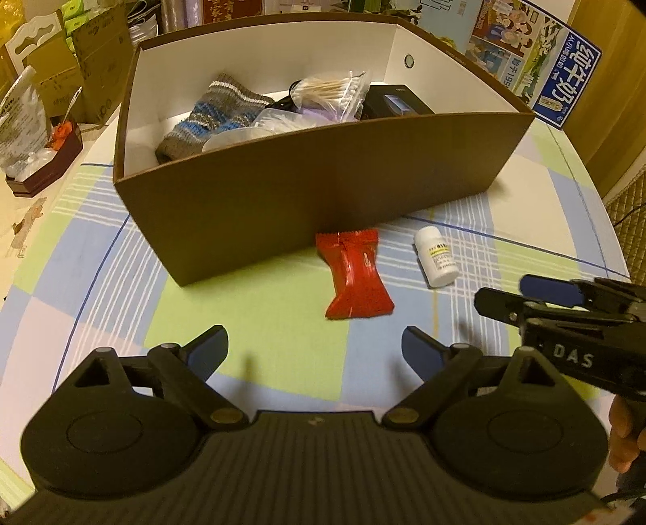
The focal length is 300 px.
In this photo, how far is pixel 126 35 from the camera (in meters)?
0.79

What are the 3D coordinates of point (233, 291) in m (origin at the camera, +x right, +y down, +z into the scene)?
(-0.063, 0.027, 0.223)

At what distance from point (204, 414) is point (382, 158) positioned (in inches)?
6.90

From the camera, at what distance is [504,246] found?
271 mm

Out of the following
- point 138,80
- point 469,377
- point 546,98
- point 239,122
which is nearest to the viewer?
point 469,377

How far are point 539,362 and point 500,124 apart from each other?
0.690ft

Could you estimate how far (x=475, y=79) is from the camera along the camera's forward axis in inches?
10.10

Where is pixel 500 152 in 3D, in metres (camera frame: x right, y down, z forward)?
(0.180, -0.101, 0.239)

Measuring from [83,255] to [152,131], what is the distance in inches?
5.46

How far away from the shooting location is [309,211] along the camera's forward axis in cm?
20.6

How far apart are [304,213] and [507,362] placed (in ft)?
0.52

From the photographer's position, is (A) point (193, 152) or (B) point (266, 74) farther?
(B) point (266, 74)

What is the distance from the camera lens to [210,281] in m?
0.23

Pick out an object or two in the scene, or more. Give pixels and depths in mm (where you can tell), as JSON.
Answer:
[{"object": "red snack packet", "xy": [355, 275], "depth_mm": 209}, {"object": "dark red tray", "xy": [44, 162]}, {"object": "small white pill bottle", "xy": [435, 257], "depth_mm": 230}, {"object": "brown cardboard box", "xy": [307, 202], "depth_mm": 195}, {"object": "black box", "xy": [393, 103], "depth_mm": 298}]

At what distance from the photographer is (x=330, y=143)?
0.16 m

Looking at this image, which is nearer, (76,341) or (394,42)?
(76,341)

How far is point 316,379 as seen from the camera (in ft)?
0.64

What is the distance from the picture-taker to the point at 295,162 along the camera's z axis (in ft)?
0.52
